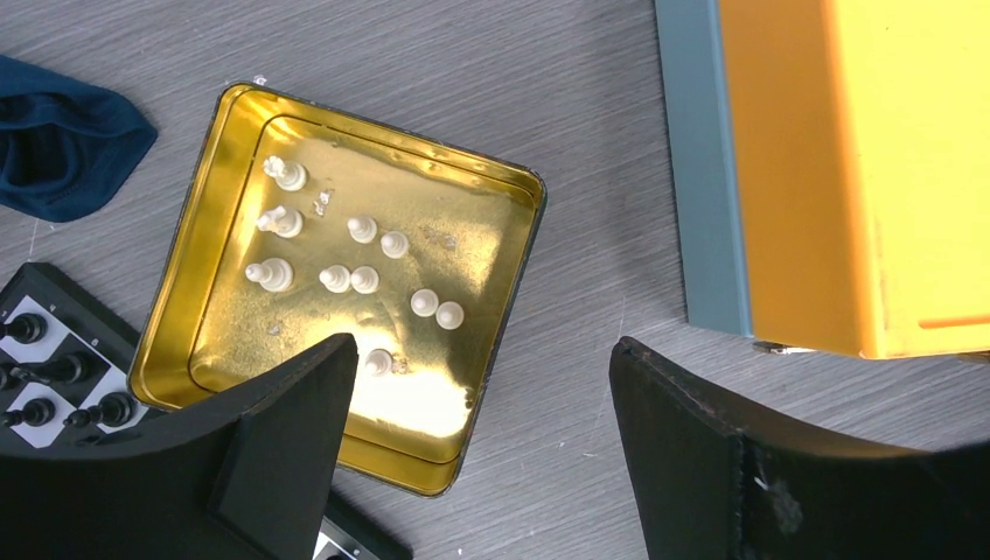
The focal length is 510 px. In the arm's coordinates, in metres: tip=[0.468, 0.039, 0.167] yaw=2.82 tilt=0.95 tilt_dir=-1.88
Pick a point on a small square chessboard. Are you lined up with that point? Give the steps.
Small square chessboard: pixel (88, 333)
Spot straight below the gripper: (488, 335)
Gap right in the picture ≈ -0.228 m
Gap up in the picture ≈ 0.001 m
Picture right, in the arm's axes = (cos(yaw), sin(yaw)) = (cos(2.82), sin(2.82)) = (-0.949, 0.316)
Picture up, in the arm's axes = (-sin(yaw), cos(yaw)) = (-0.316, -0.949)
Move = gap right × picture right + gap up × picture up = -0.228 × (-0.949, 0.316) + 0.001 × (-0.316, -0.949) = (0.216, -0.073) m
New position = tip + move = (0.468, 0.039) + (0.216, -0.073) = (0.684, -0.034) m
Distance to move = √(0.216² + (-0.073)²) = 0.228 m
Lined up (within 0.02 m)? 0.228 ≥ 0.02, so no
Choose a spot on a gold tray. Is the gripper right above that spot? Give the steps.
Gold tray: pixel (441, 193)
Spot straight below the gripper: (488, 335)
Gap right in the picture ≈ -0.027 m
Gap up in the picture ≈ 0.083 m
Picture right, in the arm's axes = (cos(yaw), sin(yaw)) = (cos(2.82), sin(2.82)) = (-0.949, 0.316)
Picture up, in the arm's axes = (-sin(yaw), cos(yaw)) = (-0.316, -0.949)
Move = gap right × picture right + gap up × picture up = -0.027 × (-0.949, 0.316) + 0.083 × (-0.316, -0.949) = (-0.001, -0.087) m
New position = tip + move = (0.468, 0.039) + (-0.001, -0.087) = (0.467, -0.048) m
Distance to move = √((-0.001)² + (-0.087)²) = 0.087 m
Lined up (within 0.02 m)? 0.087 ≥ 0.02, so no
